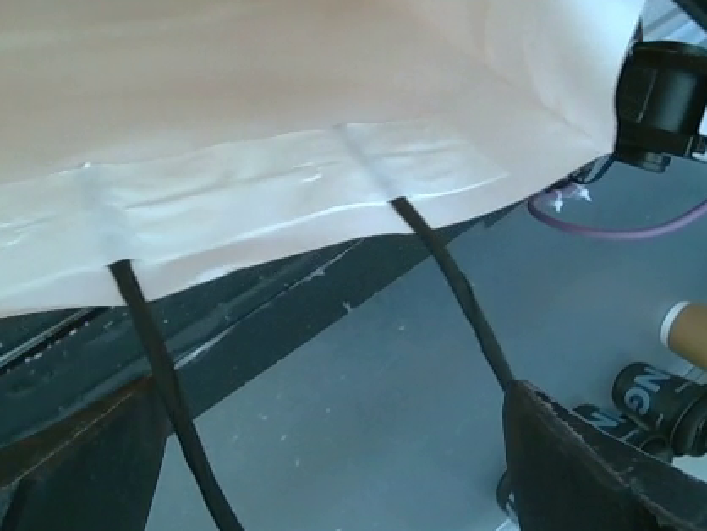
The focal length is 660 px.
| the spot at x=577, y=251 or the spot at x=220, y=259 nearer camera | the spot at x=220, y=259 |
| the spot at x=104, y=494 compared to the spot at x=465, y=32, nearer | the spot at x=104, y=494 |
| the spot at x=281, y=210 camera depth | 174 millimetres |
